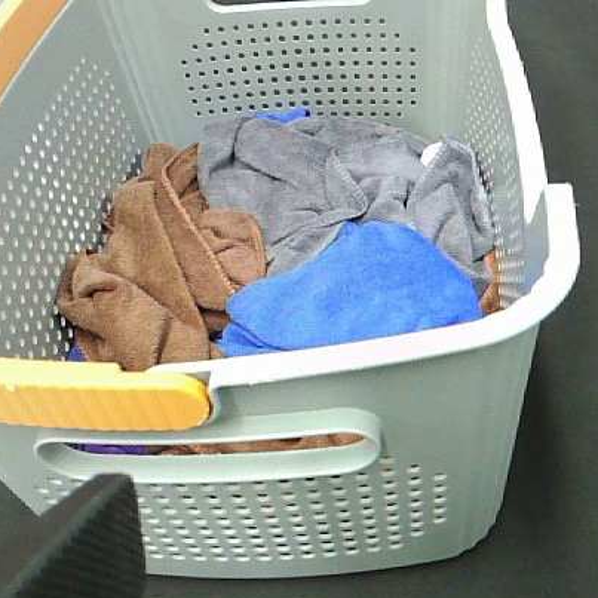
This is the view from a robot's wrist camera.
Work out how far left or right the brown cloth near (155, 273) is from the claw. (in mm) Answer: 121 millimetres to the left
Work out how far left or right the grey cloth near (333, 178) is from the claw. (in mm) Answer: 21 millimetres to the left
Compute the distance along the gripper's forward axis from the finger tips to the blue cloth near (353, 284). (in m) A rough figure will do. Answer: 0.29 metres
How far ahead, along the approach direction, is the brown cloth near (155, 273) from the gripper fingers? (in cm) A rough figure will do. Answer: 31 centimetres
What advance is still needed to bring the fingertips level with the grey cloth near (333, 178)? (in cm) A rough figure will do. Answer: 38 centimetres
